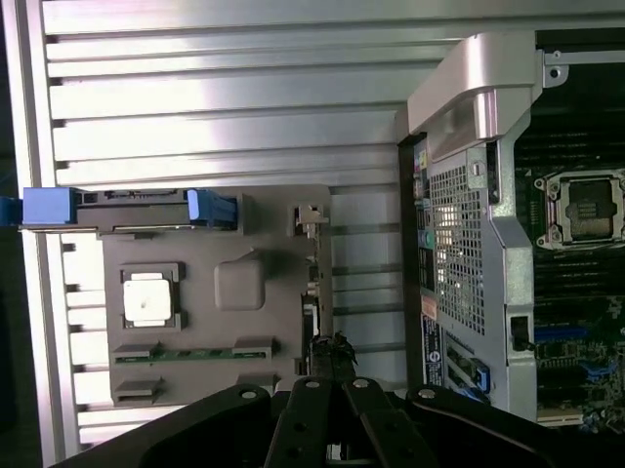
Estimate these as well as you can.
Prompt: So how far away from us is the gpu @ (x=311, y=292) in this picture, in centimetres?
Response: 30.8

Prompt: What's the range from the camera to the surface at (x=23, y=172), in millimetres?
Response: 366

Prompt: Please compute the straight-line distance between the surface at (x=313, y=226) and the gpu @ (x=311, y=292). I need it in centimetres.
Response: 5.5

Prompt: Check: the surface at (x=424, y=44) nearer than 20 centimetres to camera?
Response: No

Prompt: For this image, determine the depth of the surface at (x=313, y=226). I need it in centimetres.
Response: 29.2

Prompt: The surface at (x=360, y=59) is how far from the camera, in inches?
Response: 14.6

